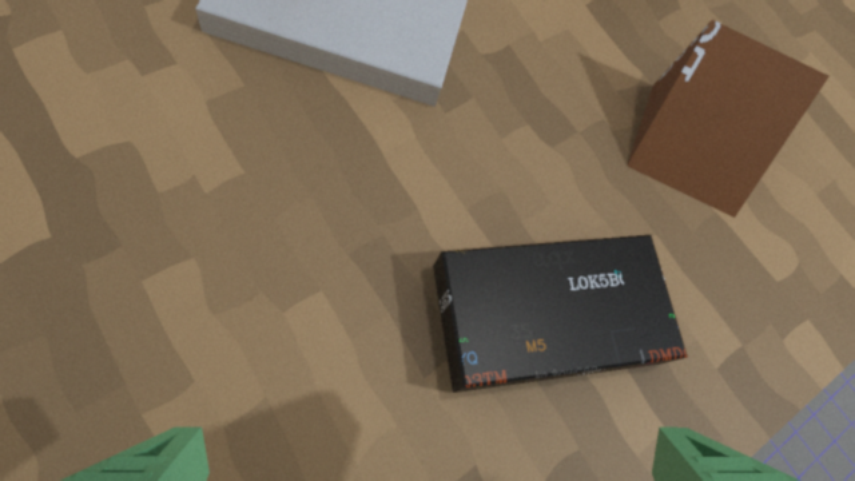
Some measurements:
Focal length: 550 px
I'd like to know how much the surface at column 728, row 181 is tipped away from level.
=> 41°.
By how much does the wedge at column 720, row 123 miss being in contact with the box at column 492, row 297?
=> 2.9 centimetres.
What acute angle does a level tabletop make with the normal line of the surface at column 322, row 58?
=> 0°.
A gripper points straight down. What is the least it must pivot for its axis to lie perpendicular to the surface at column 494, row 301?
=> 0°.
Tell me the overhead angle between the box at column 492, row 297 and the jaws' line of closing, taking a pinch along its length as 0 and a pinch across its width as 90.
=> 8°.
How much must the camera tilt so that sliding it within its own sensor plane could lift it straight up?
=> 67°.
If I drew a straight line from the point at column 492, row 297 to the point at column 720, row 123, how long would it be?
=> 9.9 centimetres.
